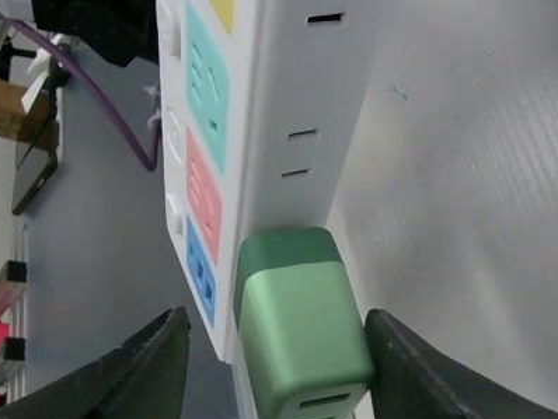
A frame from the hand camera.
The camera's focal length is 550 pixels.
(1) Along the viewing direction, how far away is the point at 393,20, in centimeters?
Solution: approximately 31.5 cm
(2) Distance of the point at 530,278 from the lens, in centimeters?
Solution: approximately 22.2 cm
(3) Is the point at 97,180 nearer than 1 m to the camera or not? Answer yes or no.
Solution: yes
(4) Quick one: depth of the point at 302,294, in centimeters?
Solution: approximately 13.3 cm
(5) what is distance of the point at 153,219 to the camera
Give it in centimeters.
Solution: approximately 48.9 cm
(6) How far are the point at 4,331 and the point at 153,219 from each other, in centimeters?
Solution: approximately 40.5 cm
